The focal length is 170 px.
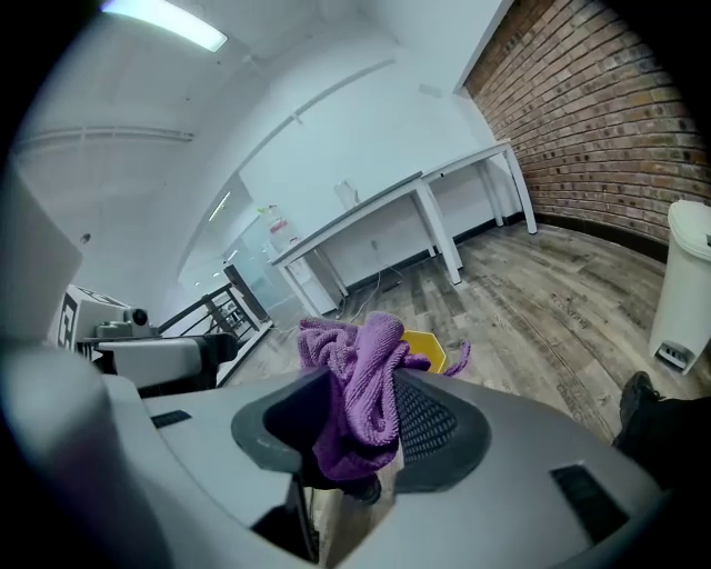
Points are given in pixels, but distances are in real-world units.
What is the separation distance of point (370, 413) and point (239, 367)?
247.8 cm

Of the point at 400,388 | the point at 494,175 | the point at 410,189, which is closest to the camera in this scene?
the point at 400,388

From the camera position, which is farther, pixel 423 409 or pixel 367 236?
pixel 367 236

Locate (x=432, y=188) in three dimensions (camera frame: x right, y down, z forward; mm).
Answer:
(696, -934, 1408)

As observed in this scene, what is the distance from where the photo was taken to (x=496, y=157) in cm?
107.6

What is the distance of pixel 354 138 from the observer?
1.32 metres

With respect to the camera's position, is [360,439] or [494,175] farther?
[494,175]

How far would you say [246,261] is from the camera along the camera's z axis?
2.39m

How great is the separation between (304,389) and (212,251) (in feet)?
11.66

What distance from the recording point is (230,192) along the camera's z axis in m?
1.88

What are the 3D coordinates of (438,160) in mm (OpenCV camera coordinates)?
(734, -1178, 1281)

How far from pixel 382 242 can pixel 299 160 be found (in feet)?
4.18

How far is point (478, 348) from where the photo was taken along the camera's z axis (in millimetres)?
584

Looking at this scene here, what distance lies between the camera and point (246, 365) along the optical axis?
1710mm

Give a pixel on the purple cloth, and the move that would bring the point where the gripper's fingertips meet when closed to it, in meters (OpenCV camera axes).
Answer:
(372, 346), offset (0.015, -0.015, -0.007)

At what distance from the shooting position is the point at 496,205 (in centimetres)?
132.0

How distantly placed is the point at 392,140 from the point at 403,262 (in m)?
1.25

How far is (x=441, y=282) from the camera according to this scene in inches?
46.32
